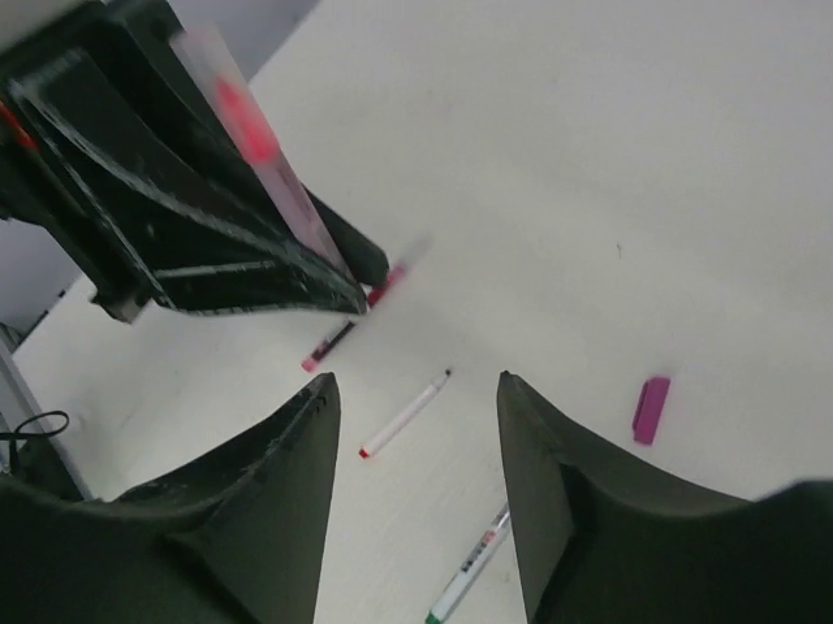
Prompt: Is the robot's gripper left of the green-tipped white pen @ [473, 566] in this frame?
(1) No
(2) Yes
Response: (2) Yes

Prompt: Is the gripper horizontally offset to the right of the magenta cap @ [651, 410]?
(1) No
(2) Yes
Response: (1) No

Prompt: Does shifting the gripper rightward move it toward the pale pen @ [406, 411]?
(1) Yes
(2) No
Response: (2) No

Prompt: In the photo, compared with the green-tipped white pen @ [473, 566], is the magenta cap @ [651, 410] down or up?
(1) up
(2) down
Response: (1) up

